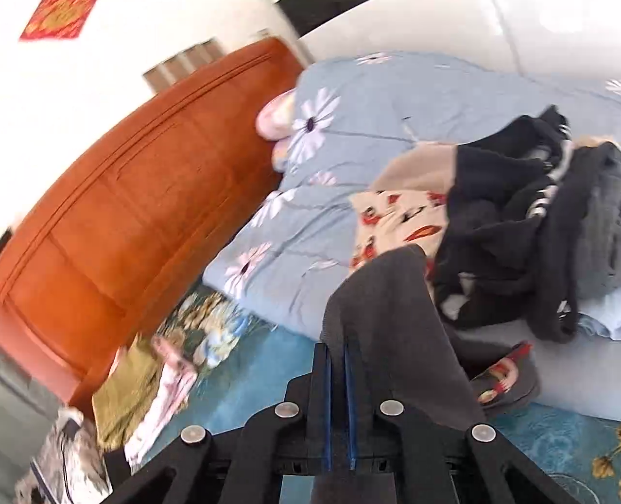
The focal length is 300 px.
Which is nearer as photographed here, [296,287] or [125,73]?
[296,287]

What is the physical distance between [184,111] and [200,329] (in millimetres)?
788

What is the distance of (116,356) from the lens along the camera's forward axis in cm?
66.8

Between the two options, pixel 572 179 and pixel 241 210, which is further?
pixel 241 210

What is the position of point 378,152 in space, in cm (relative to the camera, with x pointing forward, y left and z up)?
(70.5, -16.6, 25.2)

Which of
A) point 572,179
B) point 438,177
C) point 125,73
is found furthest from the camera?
point 125,73

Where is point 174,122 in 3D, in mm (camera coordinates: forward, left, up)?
(938, 501, 479)

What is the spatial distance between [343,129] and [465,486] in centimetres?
81.7

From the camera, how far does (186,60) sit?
106.2cm

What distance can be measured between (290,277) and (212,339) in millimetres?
280

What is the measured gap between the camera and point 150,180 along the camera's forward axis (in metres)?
0.889

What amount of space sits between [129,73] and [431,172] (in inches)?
48.09

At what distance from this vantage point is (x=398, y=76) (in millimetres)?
742

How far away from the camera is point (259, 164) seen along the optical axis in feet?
3.811

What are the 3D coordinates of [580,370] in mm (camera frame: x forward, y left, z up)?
(187, -268, -113)

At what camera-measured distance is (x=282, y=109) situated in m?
0.973

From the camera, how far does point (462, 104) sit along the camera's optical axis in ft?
2.242

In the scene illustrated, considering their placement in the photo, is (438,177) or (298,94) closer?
(438,177)

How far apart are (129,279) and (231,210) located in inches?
17.95

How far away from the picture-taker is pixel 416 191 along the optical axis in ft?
1.556

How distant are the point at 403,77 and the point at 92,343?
127.7 cm

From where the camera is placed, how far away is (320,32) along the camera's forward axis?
4.414 feet

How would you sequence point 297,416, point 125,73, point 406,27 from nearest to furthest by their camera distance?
point 297,416 → point 125,73 → point 406,27
